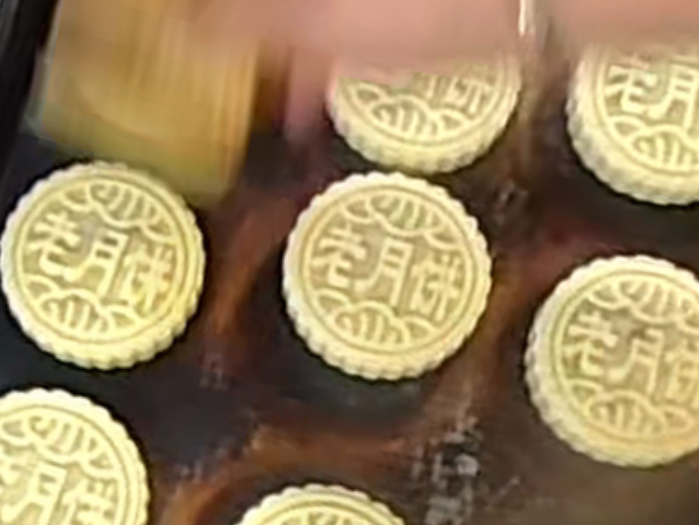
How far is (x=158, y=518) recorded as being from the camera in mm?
511

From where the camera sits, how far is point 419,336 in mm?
509

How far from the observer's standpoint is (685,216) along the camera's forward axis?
55.1 centimetres

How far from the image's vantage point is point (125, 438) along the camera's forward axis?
0.493m

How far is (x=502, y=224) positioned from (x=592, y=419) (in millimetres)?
85

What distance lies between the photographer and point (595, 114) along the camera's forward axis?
0.536 m

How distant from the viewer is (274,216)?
53.1 centimetres

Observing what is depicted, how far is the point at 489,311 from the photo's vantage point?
53.4 centimetres

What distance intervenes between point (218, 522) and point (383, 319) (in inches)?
3.67

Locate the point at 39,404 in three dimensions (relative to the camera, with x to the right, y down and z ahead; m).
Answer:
(-0.107, 0.049, 0.493)

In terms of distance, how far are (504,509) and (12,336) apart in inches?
7.33

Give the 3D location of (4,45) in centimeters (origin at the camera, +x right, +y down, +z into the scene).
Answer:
(-12.9, -8.1, 53.0)

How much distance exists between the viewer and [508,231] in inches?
21.66

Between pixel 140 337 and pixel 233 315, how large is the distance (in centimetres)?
4.0

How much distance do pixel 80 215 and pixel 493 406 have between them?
6.47 inches

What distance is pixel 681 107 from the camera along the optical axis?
1.757 feet

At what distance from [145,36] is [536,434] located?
0.199 metres

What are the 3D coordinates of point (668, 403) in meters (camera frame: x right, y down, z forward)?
(0.109, 0.048, 0.507)
